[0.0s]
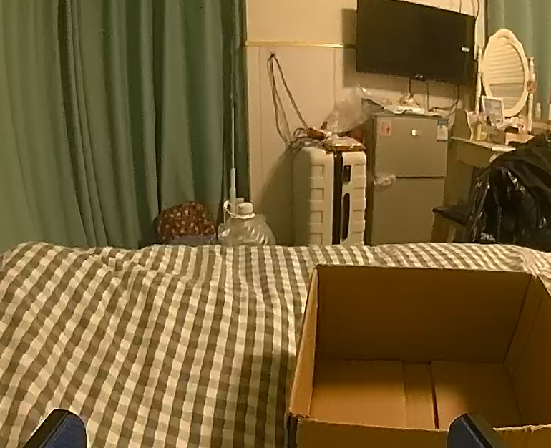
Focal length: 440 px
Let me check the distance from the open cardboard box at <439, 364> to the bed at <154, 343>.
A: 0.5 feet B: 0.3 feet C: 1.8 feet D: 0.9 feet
D

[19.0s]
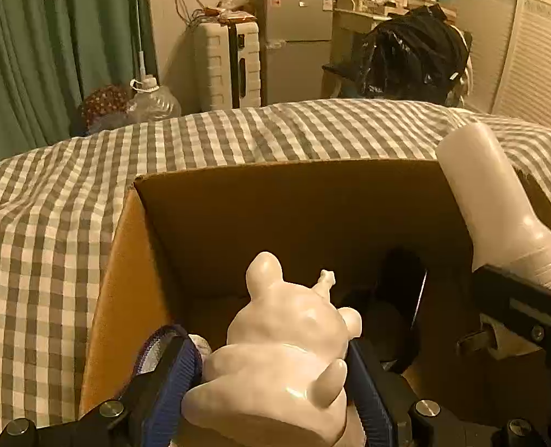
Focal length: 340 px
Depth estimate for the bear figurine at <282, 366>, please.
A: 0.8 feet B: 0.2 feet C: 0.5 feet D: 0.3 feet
D

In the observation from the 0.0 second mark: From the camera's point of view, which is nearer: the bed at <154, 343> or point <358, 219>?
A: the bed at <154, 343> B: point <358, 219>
A

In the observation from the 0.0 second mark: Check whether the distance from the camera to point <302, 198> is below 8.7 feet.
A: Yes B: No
A

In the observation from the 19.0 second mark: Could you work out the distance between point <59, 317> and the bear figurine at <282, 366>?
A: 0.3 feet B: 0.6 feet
B

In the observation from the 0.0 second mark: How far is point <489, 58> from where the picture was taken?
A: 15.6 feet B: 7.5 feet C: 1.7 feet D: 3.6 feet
B

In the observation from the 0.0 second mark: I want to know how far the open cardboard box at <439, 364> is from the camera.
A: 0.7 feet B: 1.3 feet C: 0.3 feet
B

